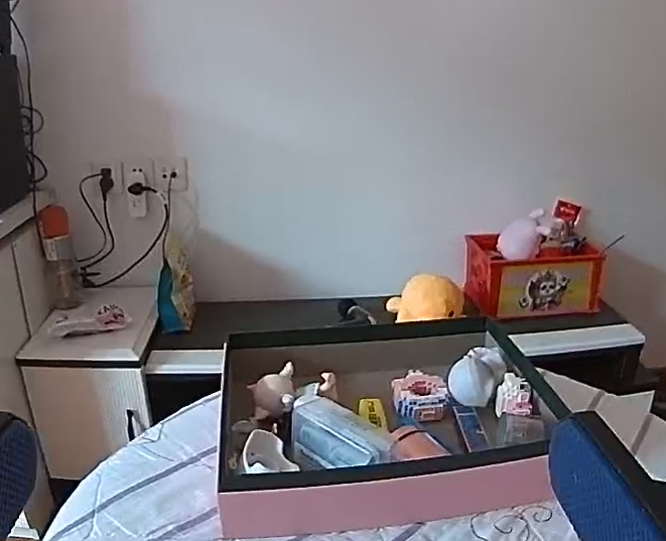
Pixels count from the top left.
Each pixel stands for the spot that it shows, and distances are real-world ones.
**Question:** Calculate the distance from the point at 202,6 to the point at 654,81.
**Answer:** The point at 202,6 and the point at 654,81 sit about 1.28 m from each other.

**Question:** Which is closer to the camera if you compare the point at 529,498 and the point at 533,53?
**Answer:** In the depth comparison of the point at 529,498 and the point at 533,53, the closer one is the point at 529,498.

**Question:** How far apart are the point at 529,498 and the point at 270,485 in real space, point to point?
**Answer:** The distance separating the point at 529,498 and the point at 270,485 is roughly 0.20 m.

